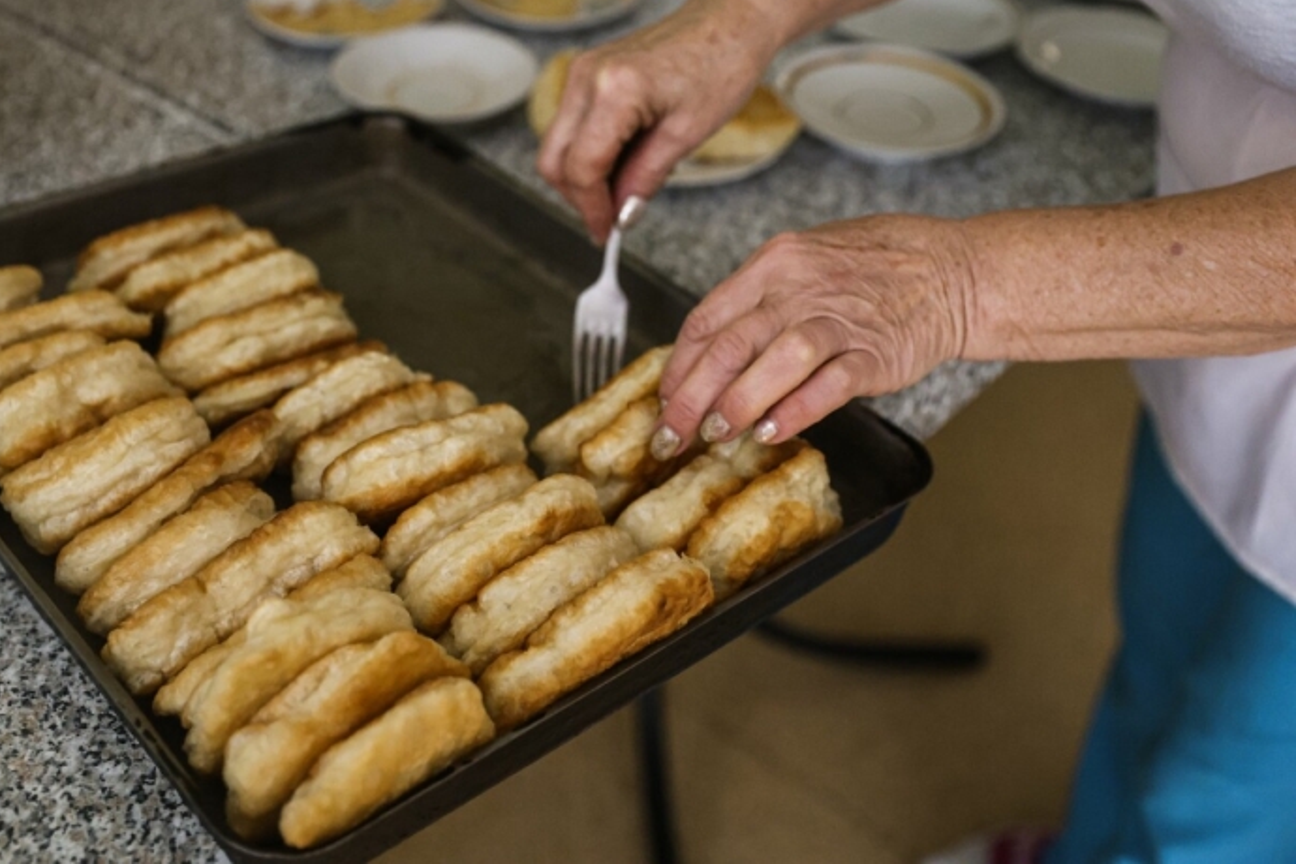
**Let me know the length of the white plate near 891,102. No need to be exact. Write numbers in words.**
fifteen centimetres

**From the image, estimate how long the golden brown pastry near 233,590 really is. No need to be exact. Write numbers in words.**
twelve centimetres

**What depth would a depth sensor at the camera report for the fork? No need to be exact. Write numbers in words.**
ninety-eight centimetres

